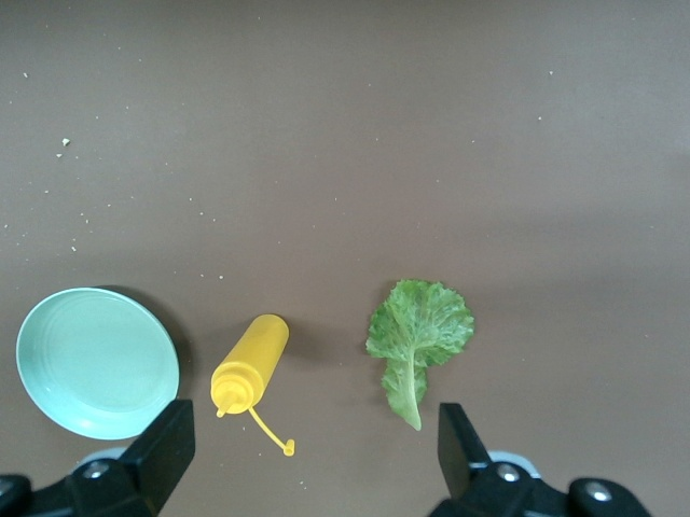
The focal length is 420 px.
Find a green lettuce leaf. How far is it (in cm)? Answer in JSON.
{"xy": [423, 325], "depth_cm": 47.3}
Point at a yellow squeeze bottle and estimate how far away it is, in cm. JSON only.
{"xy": [240, 377], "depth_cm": 35.2}
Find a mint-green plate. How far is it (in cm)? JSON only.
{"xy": [97, 358], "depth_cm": 51.6}
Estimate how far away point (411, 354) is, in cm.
47.6
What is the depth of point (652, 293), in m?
0.470
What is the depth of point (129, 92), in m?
0.448
